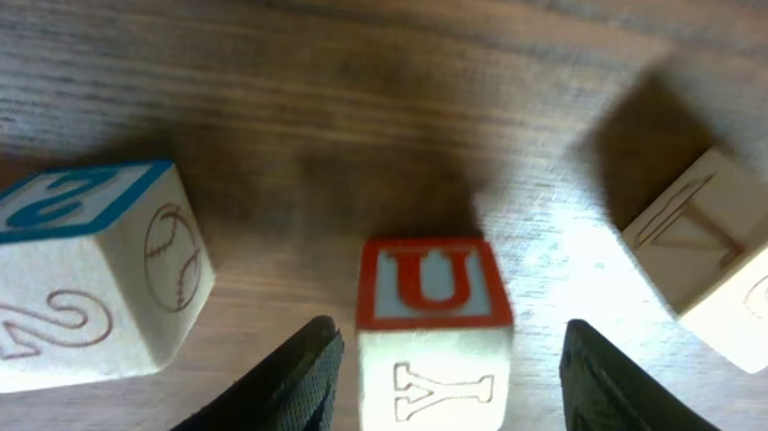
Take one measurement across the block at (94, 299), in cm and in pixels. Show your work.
Real size ~ 4.1 cm
Opposite edges: (79, 168), (104, 379)
Apparent size = sqrt((104 - 79)**2 + (379 - 168)**2) = 212 px
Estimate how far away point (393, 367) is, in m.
0.09
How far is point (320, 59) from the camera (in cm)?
9.4
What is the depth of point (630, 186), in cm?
11.3
